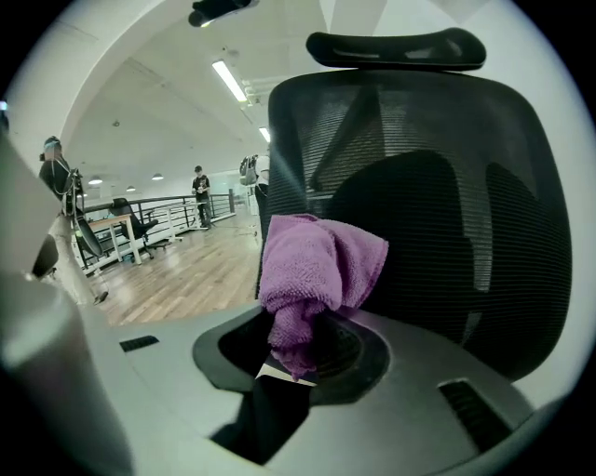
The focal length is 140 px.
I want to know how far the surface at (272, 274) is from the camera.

about 3.4 in

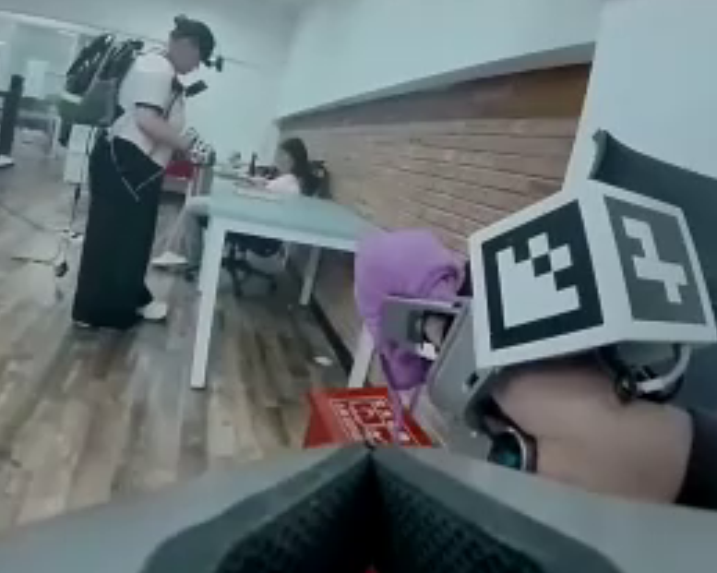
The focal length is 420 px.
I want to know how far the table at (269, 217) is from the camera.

about 69.6 in

